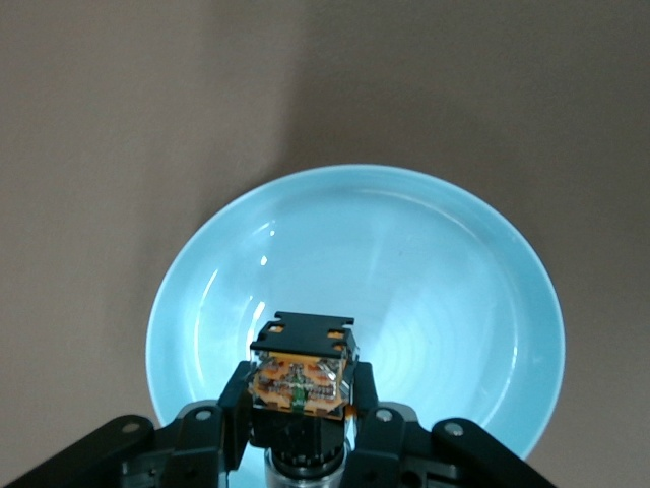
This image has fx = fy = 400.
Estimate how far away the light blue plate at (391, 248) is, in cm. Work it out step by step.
Actual size ≈ 17.2 cm
Edges: (161, 284), (560, 321)
Size in the image = √((560 - 161)² + (321 - 284)²) = 401 px
Distance = focal length × actual size / size in the image = 400 × 17.2 / 401 = 17.2 cm
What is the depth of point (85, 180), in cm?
17.5
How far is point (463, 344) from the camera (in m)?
0.190
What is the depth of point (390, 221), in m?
0.172
